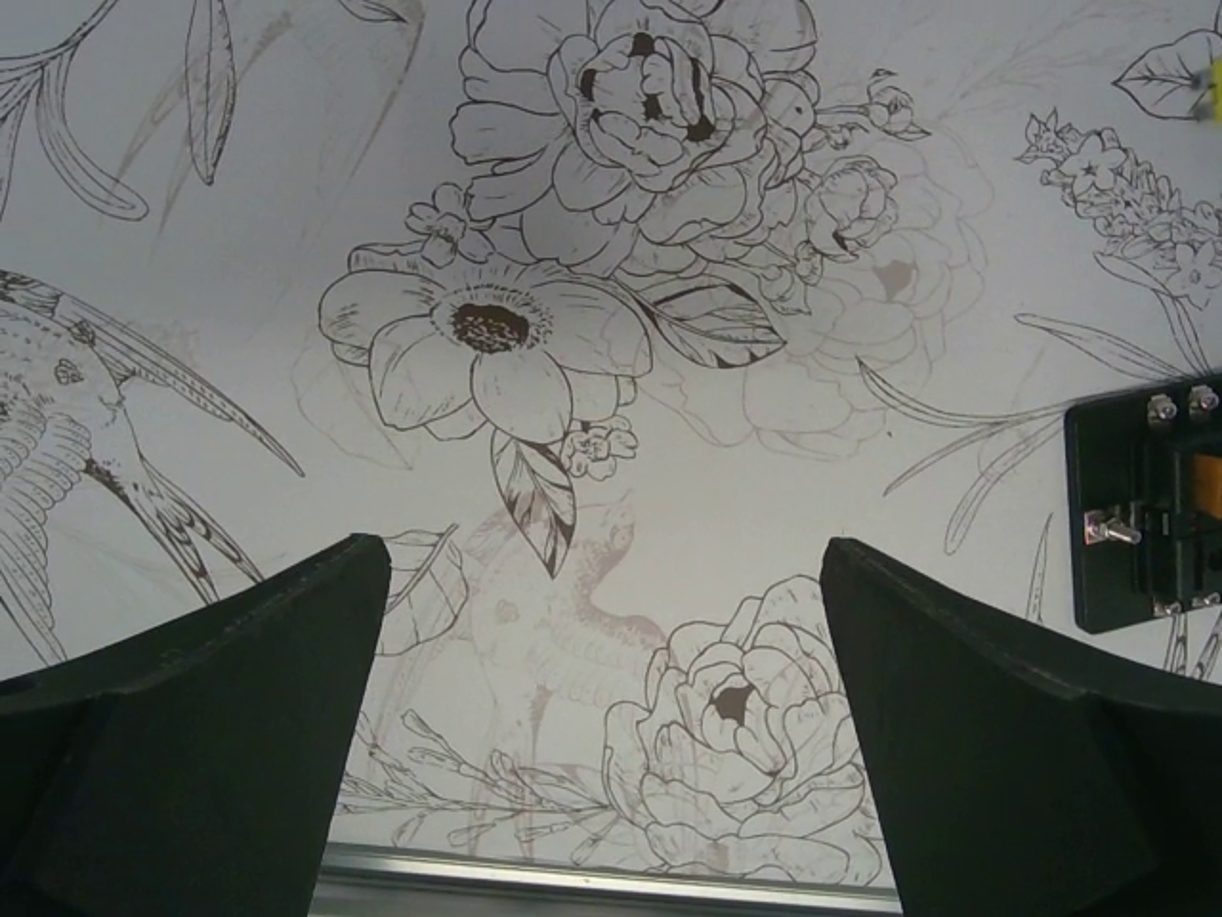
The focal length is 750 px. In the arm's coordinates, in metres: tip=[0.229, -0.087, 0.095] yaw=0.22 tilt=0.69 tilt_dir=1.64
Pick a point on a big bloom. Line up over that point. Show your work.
Big bloom: pixel (527, 348)
Spot straight below the gripper: (559, 460)
Error right in the image: about -0.009 m
Error up in the image: about 0.036 m
Image right, in the arm's axes = (cos(yaw), sin(yaw)) = (cos(0.22), sin(0.22)) = (0.976, 0.218)
Image up, in the arm's axes = (-sin(yaw), cos(yaw)) = (-0.218, 0.976)
Move = error right * image right + error up * image up = -0.009 * (0.976, 0.218) + 0.036 * (-0.218, 0.976) = (-0.017, 0.033) m
Target = tip + move = (0.229, -0.087) + (-0.017, 0.033) = (0.212, -0.054) m
Length of the move = sqrt((-0.017)^2 + 0.033^2) = 0.037 m
Lined up to begin with (within 0.02 m)? 0.037 >= 0.02, so no
